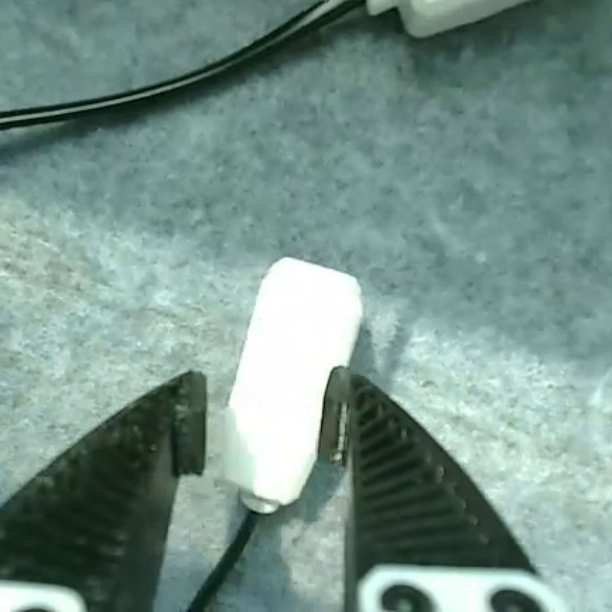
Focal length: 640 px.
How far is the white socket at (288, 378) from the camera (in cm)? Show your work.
Physical span ≈ 5.5 cm
Opposite edges: (250, 508), (322, 267)
Span in pixels = √((322 − 250)² + (508 − 267)²) = 252 px
Distance = focal length × physical span / span in pixels = 640 × 5.5 / 252 = 14.0 cm
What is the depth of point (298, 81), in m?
0.155
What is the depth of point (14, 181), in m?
0.160
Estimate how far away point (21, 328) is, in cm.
16.2
